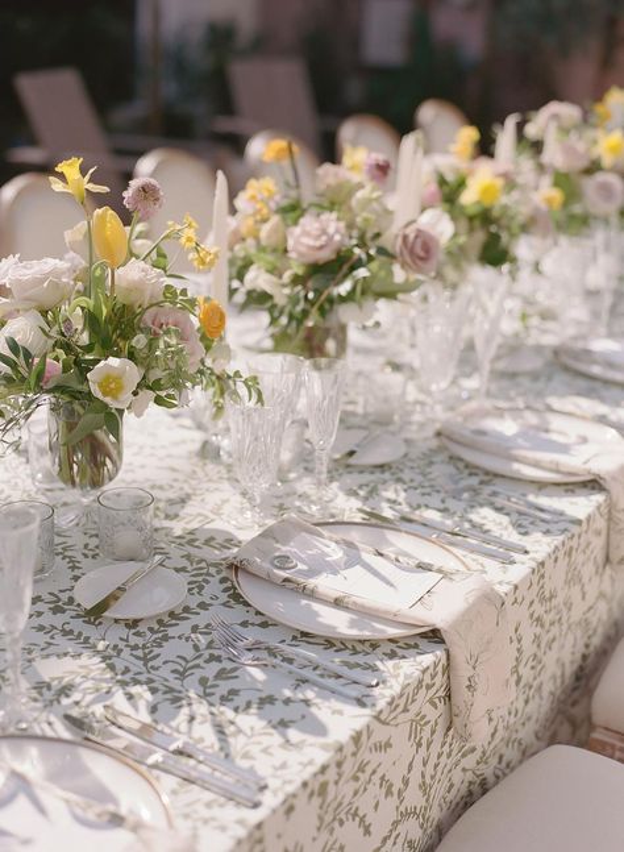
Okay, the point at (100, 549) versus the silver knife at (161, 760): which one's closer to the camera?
The silver knife at (161, 760).
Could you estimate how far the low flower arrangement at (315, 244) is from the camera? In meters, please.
2.344 meters.
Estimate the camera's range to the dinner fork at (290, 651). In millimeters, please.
1797 millimeters.
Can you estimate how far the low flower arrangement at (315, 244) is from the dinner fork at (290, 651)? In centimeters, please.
73.7 centimeters.
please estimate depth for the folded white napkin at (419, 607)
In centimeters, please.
185.4 centimeters.
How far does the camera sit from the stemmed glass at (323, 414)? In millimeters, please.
2070 millimeters.
